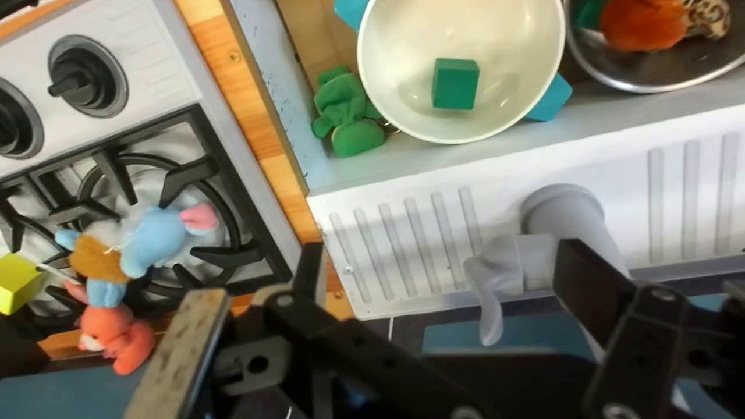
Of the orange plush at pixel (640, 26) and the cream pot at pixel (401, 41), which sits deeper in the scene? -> The cream pot
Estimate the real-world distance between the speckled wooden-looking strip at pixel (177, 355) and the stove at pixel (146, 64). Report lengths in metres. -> Approximately 0.217 m
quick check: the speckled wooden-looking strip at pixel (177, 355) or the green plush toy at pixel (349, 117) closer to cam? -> The speckled wooden-looking strip
